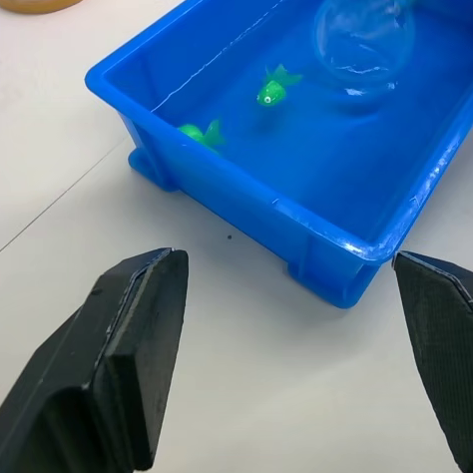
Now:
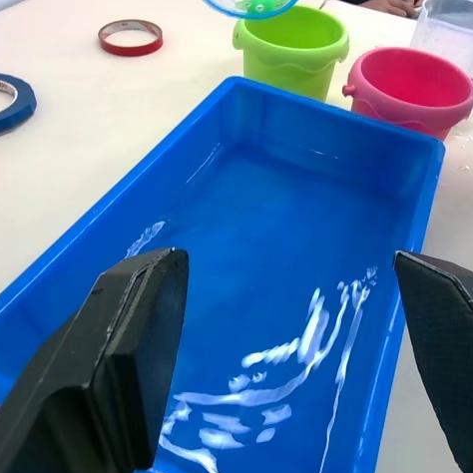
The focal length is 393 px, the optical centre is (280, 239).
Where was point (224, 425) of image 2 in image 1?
hidden
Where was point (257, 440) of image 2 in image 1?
hidden
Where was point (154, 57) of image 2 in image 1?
out of view
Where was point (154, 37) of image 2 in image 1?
out of view
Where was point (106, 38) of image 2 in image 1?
out of view
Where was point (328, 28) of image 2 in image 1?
out of view
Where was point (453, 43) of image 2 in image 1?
out of view
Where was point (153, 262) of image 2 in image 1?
on the gripper
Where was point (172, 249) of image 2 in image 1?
on the gripper
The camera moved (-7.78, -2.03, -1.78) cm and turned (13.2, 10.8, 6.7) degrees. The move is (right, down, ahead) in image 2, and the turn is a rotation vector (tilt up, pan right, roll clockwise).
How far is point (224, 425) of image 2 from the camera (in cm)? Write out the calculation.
In image 1: hidden, so can't triangulate
Depth ~ 20.3 cm
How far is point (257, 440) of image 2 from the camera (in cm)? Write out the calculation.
In image 1: hidden, so can't triangulate
Depth ~ 19.9 cm
